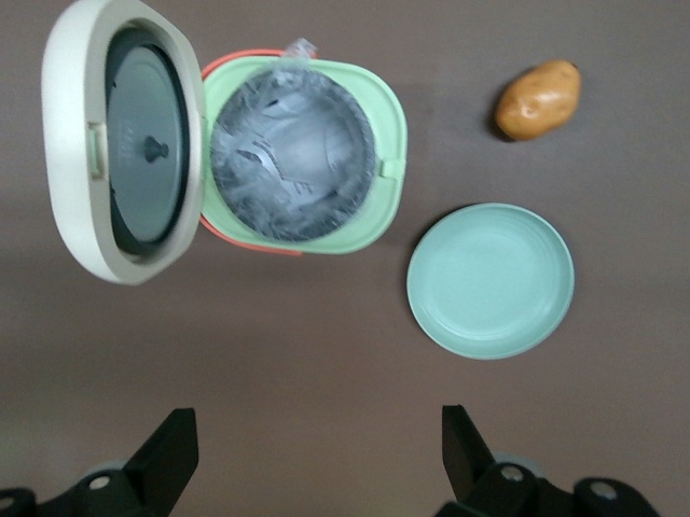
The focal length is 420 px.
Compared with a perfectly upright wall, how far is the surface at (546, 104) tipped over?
around 83°

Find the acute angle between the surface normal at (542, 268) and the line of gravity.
around 13°

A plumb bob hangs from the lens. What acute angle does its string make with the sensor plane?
around 75°

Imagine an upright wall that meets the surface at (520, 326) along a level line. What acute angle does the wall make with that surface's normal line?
around 20°

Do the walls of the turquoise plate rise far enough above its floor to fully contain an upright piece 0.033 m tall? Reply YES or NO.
NO

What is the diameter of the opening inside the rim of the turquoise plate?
around 0.188 m

